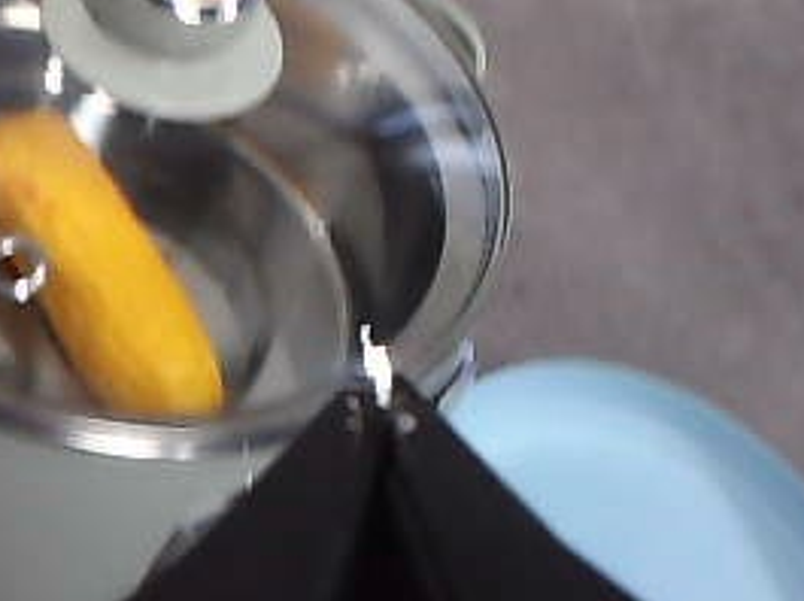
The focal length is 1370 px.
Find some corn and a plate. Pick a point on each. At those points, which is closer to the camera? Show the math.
Corn: at (116, 302), depth ~ 42.7 cm
Plate: at (641, 475), depth ~ 54.7 cm
Compare the depths: 42.7 < 54.7
Closer to the camera: corn
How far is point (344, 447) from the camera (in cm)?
11.3
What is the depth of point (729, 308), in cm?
64.3
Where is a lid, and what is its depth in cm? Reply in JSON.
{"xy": [144, 44], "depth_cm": 37.4}
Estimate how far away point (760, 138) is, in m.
0.741
